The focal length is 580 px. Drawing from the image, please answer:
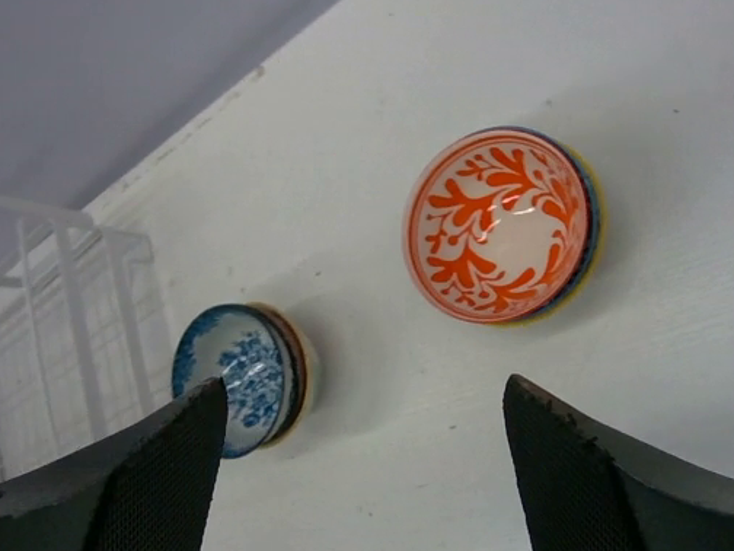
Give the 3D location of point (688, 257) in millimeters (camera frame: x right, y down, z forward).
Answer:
(197, -11, 349)

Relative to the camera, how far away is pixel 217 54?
56.9 cm

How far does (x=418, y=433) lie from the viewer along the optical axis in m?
0.437

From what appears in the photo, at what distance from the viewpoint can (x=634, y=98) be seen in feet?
1.238

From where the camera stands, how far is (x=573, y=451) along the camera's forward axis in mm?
98

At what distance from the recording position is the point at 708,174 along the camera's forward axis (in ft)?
1.141

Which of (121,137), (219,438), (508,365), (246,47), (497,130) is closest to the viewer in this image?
(219,438)

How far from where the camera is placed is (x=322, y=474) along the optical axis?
48.3cm

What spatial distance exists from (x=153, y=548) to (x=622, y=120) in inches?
15.02

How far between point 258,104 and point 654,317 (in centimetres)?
40.9

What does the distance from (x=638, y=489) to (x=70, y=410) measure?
0.762 metres

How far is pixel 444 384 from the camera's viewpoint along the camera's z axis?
430mm

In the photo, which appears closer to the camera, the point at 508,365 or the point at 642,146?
the point at 642,146

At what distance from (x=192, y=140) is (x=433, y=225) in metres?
0.352

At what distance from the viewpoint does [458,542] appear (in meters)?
0.409

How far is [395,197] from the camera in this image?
47.2 centimetres

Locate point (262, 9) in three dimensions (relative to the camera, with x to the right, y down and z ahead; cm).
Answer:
(-9.5, -24.3, 53.6)

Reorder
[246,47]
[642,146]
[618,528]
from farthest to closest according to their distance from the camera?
[246,47], [642,146], [618,528]

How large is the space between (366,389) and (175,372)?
0.159m

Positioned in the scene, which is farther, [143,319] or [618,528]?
[143,319]

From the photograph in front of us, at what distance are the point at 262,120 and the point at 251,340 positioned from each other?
222 millimetres

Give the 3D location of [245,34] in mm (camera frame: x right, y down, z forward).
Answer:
(-116, -229, 556)
